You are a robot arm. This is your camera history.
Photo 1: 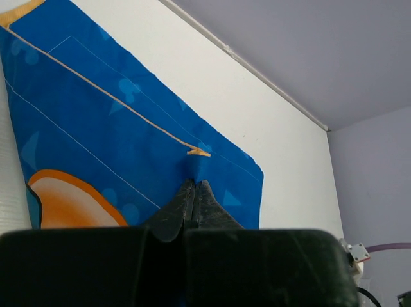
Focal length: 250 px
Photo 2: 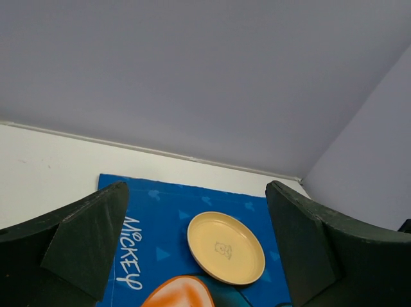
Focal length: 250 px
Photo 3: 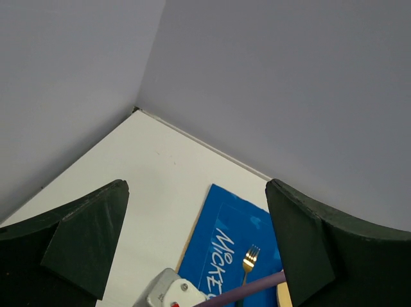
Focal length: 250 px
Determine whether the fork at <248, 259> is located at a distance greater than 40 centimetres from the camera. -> yes
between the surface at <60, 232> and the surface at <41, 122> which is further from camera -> Of the surface at <60, 232> and the surface at <41, 122>, the more remote from the camera is the surface at <41, 122>.
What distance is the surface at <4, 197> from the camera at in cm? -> The estimated depth of the surface at <4, 197> from the camera is 41 centimetres.
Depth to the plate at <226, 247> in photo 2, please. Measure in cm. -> The estimated depth of the plate at <226, 247> in photo 2 from the camera is 60 centimetres.
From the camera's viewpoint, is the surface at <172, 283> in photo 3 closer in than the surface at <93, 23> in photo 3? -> yes
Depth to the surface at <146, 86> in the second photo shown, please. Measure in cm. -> The surface at <146, 86> in the second photo shown appears at a camera distance of 70 centimetres.
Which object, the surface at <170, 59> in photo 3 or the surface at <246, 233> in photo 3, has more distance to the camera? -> Between the surface at <170, 59> in photo 3 and the surface at <246, 233> in photo 3, the more distant from the lens is the surface at <170, 59> in photo 3.
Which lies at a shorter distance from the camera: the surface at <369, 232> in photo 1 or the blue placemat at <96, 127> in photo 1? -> In the depth comparison of the surface at <369, 232> in photo 1 and the blue placemat at <96, 127> in photo 1, the closer one is the blue placemat at <96, 127> in photo 1.
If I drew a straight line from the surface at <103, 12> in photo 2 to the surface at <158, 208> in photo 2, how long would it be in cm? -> The direct distance between the surface at <103, 12> in photo 2 and the surface at <158, 208> in photo 2 works out to 48 centimetres.
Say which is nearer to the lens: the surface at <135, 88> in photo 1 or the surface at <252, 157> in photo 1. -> When the surface at <135, 88> in photo 1 and the surface at <252, 157> in photo 1 are compared by distance to the camera, the closer is the surface at <135, 88> in photo 1.
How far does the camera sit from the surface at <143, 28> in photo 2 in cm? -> The surface at <143, 28> in photo 2 is at a depth of 61 centimetres.
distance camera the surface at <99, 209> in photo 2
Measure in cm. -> The depth at the surface at <99, 209> in photo 2 is 11 centimetres.
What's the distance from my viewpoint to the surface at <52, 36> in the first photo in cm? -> The estimated depth of the surface at <52, 36> in the first photo from the camera is 30 centimetres.
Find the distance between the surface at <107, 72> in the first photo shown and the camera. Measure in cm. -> The surface at <107, 72> in the first photo shown lies at roughly 34 centimetres from the camera.
